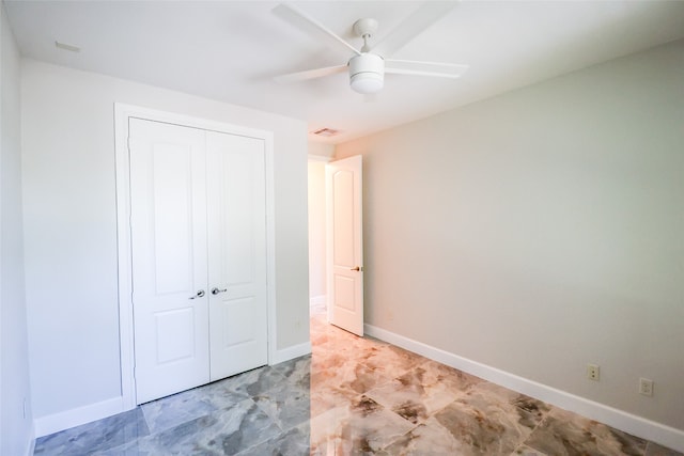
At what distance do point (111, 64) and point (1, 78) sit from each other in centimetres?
80

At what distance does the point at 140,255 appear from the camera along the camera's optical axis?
255 centimetres

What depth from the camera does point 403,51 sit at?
2.09 m

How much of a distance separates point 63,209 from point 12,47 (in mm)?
1017

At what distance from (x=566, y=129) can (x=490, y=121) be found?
0.64 meters

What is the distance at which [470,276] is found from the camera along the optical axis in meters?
3.10

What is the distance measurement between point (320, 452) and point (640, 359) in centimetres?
227

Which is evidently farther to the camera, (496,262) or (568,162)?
(496,262)

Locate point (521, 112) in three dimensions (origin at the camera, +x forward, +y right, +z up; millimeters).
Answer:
(2709, 1542, 995)

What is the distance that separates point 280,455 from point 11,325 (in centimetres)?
169

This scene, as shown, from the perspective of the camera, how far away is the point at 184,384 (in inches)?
110

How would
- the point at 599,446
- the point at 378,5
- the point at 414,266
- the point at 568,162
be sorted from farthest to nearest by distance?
1. the point at 414,266
2. the point at 568,162
3. the point at 599,446
4. the point at 378,5

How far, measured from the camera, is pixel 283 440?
2.15 meters

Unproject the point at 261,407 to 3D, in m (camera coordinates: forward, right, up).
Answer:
(2.55, -0.65, -1.46)

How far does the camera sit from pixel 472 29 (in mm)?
1861

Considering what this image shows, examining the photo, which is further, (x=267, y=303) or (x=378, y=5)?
(x=267, y=303)

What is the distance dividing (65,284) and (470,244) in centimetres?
337

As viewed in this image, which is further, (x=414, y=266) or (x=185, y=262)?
(x=414, y=266)

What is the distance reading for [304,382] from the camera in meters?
2.94

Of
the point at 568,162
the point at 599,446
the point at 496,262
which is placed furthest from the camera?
the point at 496,262

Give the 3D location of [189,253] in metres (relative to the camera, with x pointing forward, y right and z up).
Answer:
(2.79, -1.35, -0.23)

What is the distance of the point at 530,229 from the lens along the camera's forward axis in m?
2.68

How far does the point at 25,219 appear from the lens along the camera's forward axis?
6.91 ft
